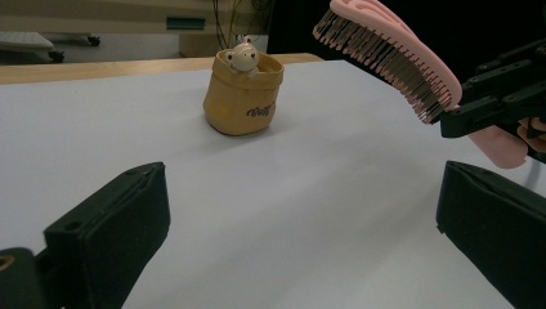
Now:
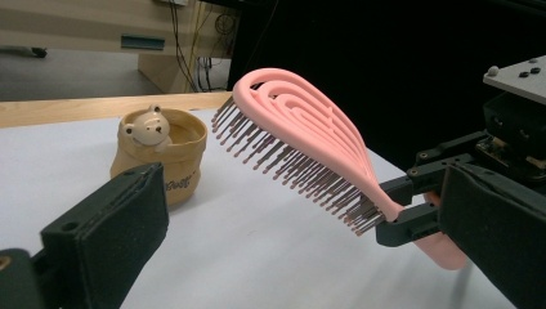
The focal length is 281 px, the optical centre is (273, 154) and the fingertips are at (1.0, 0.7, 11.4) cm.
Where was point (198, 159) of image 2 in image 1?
[276, 90]
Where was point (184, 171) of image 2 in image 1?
[266, 100]
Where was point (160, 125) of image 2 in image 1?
[254, 52]
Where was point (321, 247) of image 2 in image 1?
[384, 164]
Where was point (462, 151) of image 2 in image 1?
[522, 58]
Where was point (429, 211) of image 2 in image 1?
[491, 101]
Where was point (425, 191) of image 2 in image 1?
[483, 96]
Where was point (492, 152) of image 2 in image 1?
out of view
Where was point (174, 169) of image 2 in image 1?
[259, 97]
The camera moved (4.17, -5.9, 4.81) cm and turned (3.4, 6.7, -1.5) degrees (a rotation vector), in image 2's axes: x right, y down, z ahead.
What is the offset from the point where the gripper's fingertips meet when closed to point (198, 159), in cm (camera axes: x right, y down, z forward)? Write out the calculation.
In image 1: (276, 90)
Lens distortion: small
With the camera's turn undone = (276, 90) rotated by (-3.4, -6.7, 1.5) degrees = (245, 107)
Disparity in y = 107 - 159 = -52 px
Pixels from centre = 107 - 154 = -47 px
Depth = (focal length * move down - pixels from centre * move ahead) / disparity = (281 * (-5.9) - (-47) * 4.81) / (-52) = (-1657.9 - (-226.07)) / (-52) = -1431.83 / (-52) = 27.5 cm
Right of the camera = (x - centre x) * depth / focal length = (198 - 273) * 27.5 / 281 = -7.3 cm
Down from the camera = (y - centre y) * depth / focal length = (159 - 154) * 27.5 / 281 = 0.5 cm
Offset = (right, down, depth) - fingertips = (-7.3, 0.5, 27.5) - (1.0, 0.7, 11.4) = (-8.3, -0.2, 16.1) cm
Between the fingers? no
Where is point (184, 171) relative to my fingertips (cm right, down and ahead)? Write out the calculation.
In image 1: (266, 100)
Lens distortion: small
With the camera's turn undone = (266, 100) rotated by (-3.4, -6.7, 1.5) degrees = (234, 116)
Disparity in y = 116 - 171 = -55 px
Pixels from centre = 116 - 154 = -38 px
Depth = (focal length * move down - pixels from centre * move ahead) / disparity = (281 * (-5.9) - (-38) * 4.81) / (-55) = (-1657.9 - (-182.78)) / (-55) = -1475.12 / (-55) = 26.8 cm
Right of the camera = (x - centre x) * depth / focal length = (184 - 273) * 26.8 / 281 = -8.5 cm
Down from the camera = (y - centre y) * depth / focal length = (171 - 154) * 26.8 / 281 = 1.6 cm
Offset = (right, down, depth) - fingertips = (-8.5, 1.6, 26.8) - (1.0, 0.7, 11.4) = (-9.5, 0.9, 15.4) cm
Between the fingers? no
